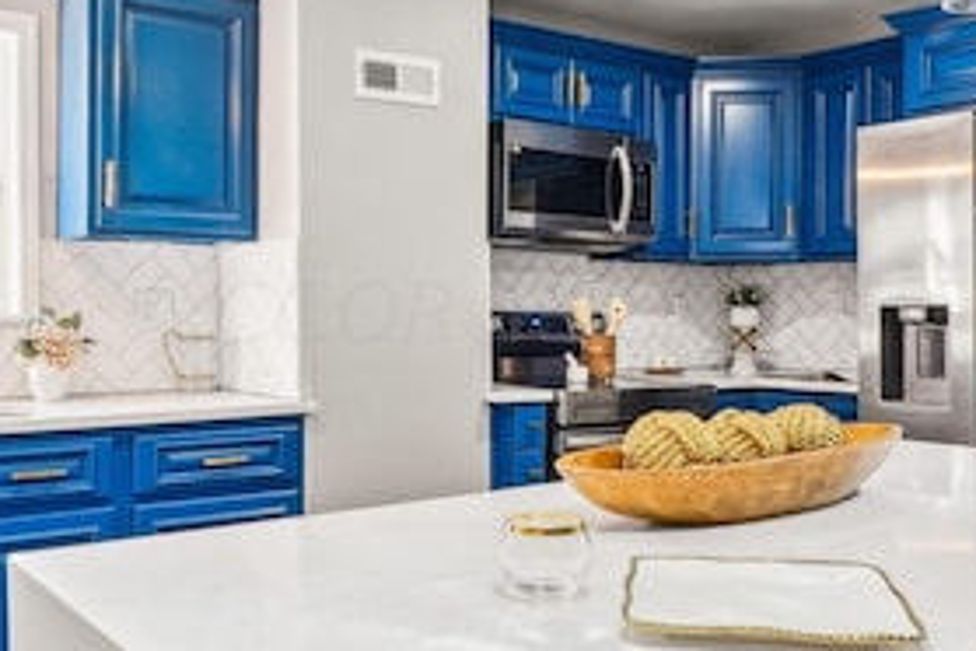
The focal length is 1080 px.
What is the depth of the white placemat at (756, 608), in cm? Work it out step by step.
Edge pixels: (622, 599), (915, 610)
Physical size ≈ 30.0 cm
Apparent size = √((915 - 622)² + (610 - 599)²) = 293 px
Depth = focal length × physical size / apparent size = 1080 × 30.0 / 293 = 110.6 cm
